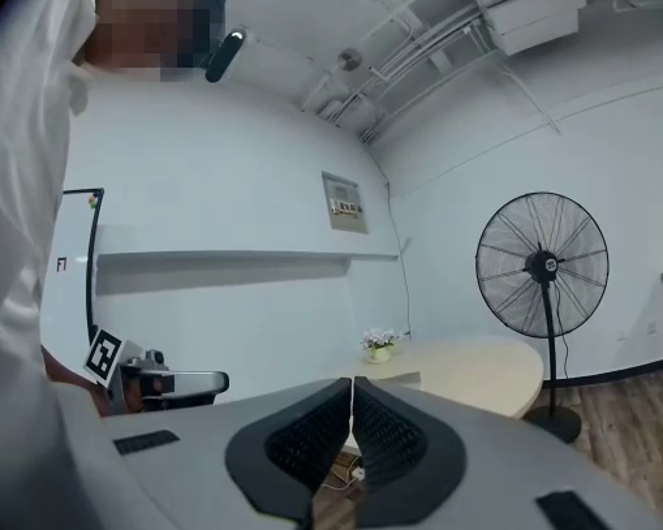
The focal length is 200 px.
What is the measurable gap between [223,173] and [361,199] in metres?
1.226

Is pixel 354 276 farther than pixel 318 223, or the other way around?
pixel 354 276

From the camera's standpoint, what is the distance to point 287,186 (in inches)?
53.69

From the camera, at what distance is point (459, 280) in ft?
5.268

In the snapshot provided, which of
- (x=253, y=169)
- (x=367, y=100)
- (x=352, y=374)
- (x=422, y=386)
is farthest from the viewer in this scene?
(x=367, y=100)

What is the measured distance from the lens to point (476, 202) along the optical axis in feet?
4.851

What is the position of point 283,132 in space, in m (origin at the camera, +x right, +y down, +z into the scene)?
(-0.424, -1.115, 1.509)

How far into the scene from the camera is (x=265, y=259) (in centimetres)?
126.5

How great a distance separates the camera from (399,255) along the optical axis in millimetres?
2020

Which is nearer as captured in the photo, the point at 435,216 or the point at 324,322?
the point at 324,322

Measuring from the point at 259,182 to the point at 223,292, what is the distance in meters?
0.720

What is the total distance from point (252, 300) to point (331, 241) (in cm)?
68.5

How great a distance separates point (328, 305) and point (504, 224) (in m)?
1.271

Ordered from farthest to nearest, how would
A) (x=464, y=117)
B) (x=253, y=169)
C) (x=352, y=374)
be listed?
(x=464, y=117) → (x=253, y=169) → (x=352, y=374)

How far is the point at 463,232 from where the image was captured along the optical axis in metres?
1.579

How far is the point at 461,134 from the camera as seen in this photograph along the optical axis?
1.517 meters

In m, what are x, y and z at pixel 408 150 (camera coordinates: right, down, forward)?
(0.833, -1.319, 1.978)

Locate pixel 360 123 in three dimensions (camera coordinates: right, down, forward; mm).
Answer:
(297, -1700, 2084)

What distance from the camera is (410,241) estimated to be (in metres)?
1.985

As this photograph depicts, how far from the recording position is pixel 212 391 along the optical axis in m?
0.193

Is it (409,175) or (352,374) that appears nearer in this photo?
(352,374)

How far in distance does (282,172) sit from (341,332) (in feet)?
4.176

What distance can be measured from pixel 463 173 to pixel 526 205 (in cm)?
100.9
